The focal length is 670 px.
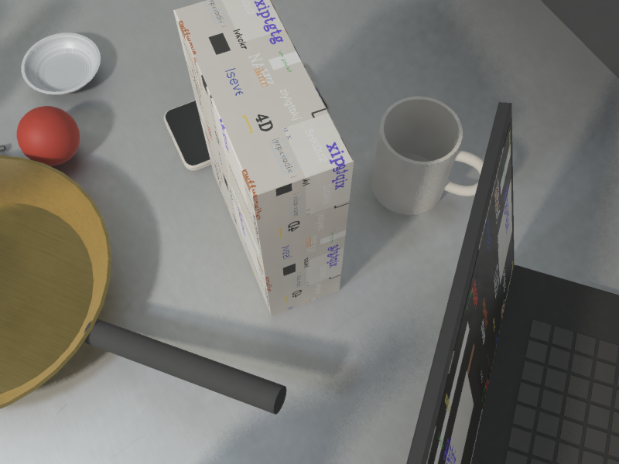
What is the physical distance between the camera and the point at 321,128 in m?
0.415

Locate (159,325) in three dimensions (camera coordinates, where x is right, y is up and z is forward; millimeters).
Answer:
(-131, -83, 586)

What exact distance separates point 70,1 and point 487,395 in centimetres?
61.0

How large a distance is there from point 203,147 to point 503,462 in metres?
0.392

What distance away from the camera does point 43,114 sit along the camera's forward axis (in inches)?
24.32

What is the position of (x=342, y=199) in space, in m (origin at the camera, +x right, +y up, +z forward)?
(0.022, 0.021, 0.445)

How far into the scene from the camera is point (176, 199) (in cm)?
64.2

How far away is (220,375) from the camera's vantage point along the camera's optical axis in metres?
0.500

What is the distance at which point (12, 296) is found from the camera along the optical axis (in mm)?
594

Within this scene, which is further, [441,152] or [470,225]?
[441,152]

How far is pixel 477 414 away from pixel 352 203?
0.751ft

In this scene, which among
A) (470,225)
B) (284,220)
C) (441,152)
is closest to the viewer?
(470,225)

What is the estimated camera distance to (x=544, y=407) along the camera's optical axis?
54.3 centimetres

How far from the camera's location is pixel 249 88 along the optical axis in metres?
0.428

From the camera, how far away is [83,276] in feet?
1.977

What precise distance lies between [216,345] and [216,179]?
0.539 feet

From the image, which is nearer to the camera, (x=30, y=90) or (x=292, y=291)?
(x=292, y=291)

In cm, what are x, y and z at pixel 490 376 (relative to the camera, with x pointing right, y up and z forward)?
(15.1, -12.0, 55.5)

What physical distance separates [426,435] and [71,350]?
1.066 ft

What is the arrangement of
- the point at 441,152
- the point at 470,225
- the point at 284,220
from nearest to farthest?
the point at 470,225, the point at 284,220, the point at 441,152

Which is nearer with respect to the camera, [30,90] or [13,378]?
[13,378]

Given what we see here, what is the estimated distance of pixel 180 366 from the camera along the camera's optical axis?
20.07 inches

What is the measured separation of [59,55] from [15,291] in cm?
27.0
